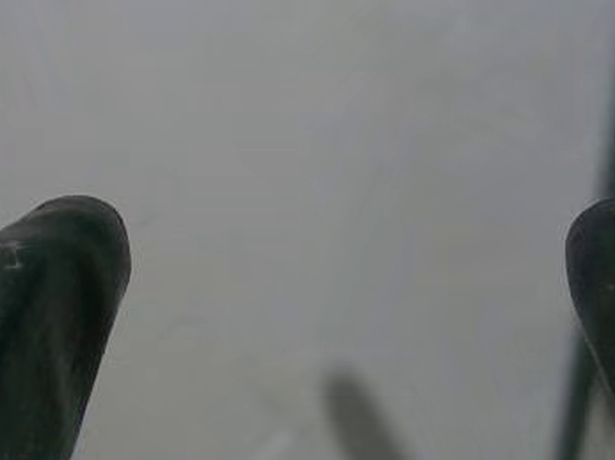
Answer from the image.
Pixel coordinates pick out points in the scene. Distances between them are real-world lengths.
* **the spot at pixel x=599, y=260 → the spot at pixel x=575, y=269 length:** 0.007 metres
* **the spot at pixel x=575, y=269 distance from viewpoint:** 0.100 metres
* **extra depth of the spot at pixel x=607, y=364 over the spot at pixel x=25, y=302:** 0.021 metres
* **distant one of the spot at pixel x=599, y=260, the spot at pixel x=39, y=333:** the spot at pixel x=599, y=260
